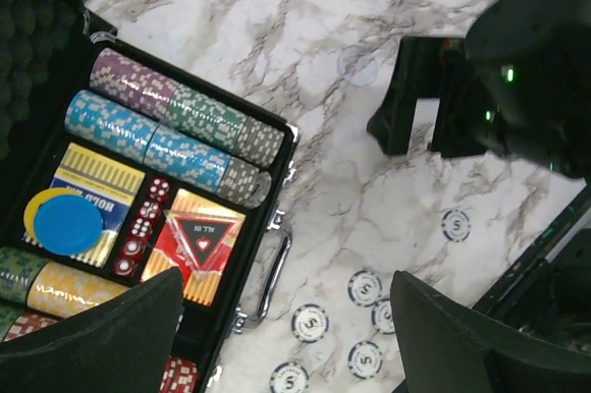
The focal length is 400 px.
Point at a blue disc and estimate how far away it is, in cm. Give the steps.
Pixel: (68, 223)
Edge pixels: (68, 195), (68, 255)
Size in pixels = 255 - 195 = 60 px
True size ~ 4.8 cm
Distance = focal length * true size / size in pixels = 400 * 4.8 / 60 = 32.0 cm
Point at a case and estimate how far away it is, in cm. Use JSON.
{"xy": [39, 139], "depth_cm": 32.2}
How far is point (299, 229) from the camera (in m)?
0.426
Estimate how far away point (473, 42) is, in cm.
22.9
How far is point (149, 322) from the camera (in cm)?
11.6
